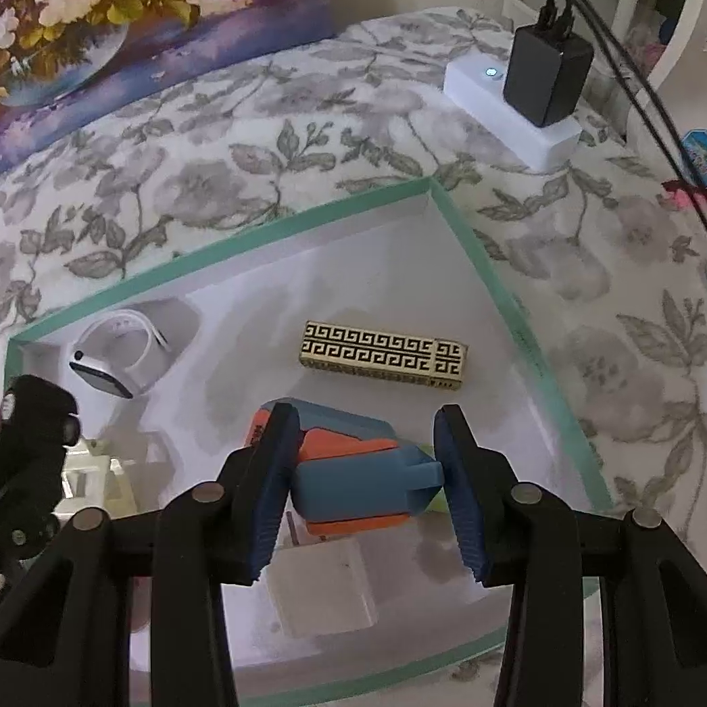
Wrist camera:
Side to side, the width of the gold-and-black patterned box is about 2 centimeters.
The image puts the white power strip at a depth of 28 centimeters.
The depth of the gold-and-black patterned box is 20 centimeters.
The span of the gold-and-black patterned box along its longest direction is 8 centimeters.
